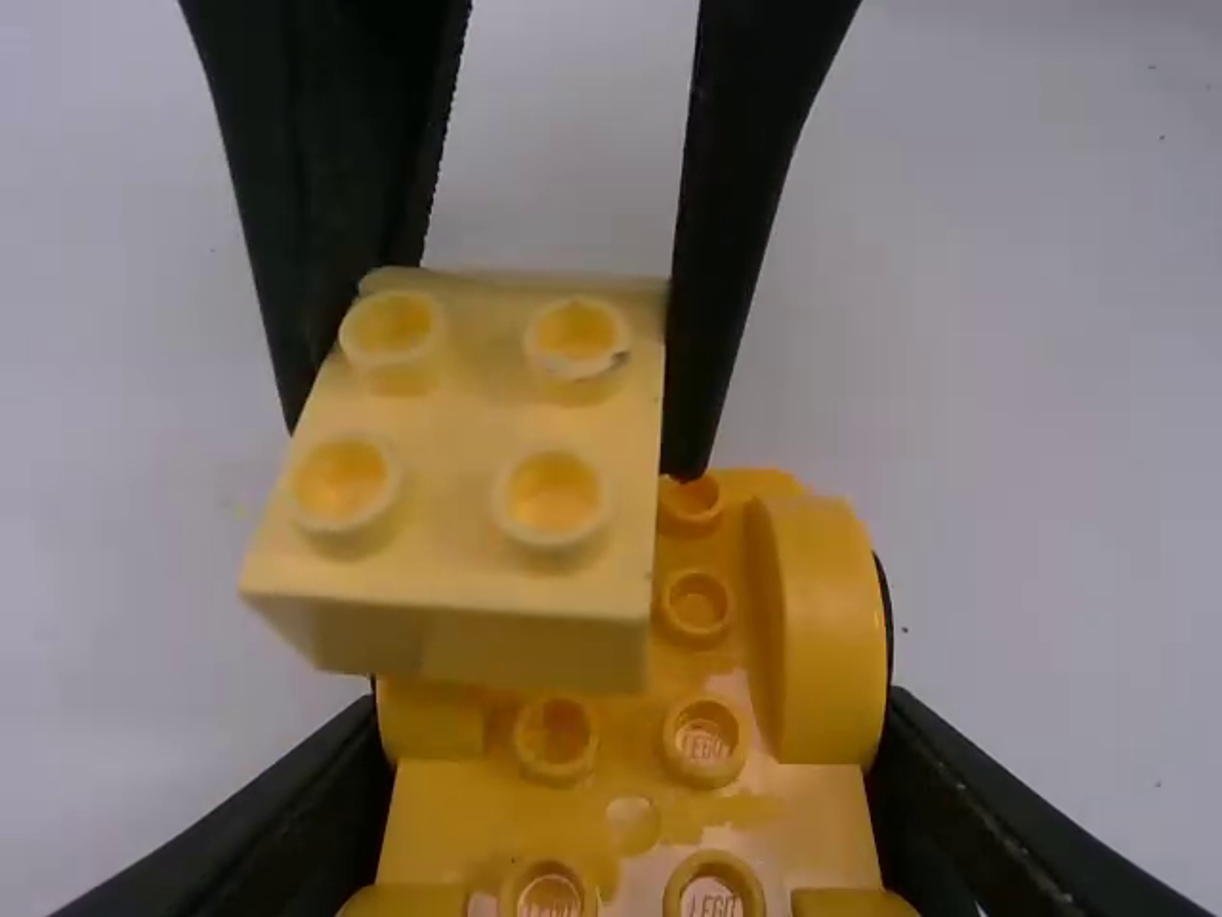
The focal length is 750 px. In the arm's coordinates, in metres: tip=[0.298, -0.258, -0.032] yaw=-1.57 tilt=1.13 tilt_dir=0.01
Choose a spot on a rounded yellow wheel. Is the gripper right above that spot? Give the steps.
Rounded yellow wheel: at (825, 633)
Going straight down, the gripper lands at: (631, 736)
Offset right in the image ≈ 0.021 m
Offset up in the image ≈ 0.003 m
Image right, in the arm's axes = (cos(yaw), sin(yaw)) = (cos(-1.57), sin(-1.57)) = (0.001, -1.000)
Image up, in the arm's axes = (-sin(yaw), cos(yaw)) = (1.000, 0.001)
Move = offset right × image right + offset up × image up = 0.021 × (0.001, -1.000) + 0.003 × (1.000, 0.001) = (0.003, -0.021) m
New position = tip + move = (0.298, -0.258) + (0.003, -0.021) = (0.301, -0.279) m
Distance to move = √(0.003² + (-0.021)²) = 0.021 m
Lined up (within 0.02 m)? 0.021 ≥ 0.02, so no
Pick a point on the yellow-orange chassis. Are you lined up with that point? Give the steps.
Yellow-orange chassis: at (631, 824)
Going straight down, the gripper lands at: (631, 736)
Offset right in the image ≈ 0.000 m
Offset up in the image ≈ -0.014 m
Image right, in the arm's axes = (cos(yaw), sin(yaw)) = (cos(-1.57), sin(-1.57)) = (0.001, -1.000)
Image up, in the arm's axes = (-sin(yaw), cos(yaw)) = (1.000, 0.001)
Move = offset right × image right + offset up × image up = 0.000 × (0.001, -1.000) + (-0.014) × (1.000, 0.001) = (-0.014, 0.000) m
New position = tip + move = (0.298, -0.258) + (-0.014, 0.000) = (0.284, -0.258) m
Distance to move = √((-0.014)² + 0.000²) = 0.014 m
Lined up (within 0.02 m)? 0.014 < 0.02, so yes
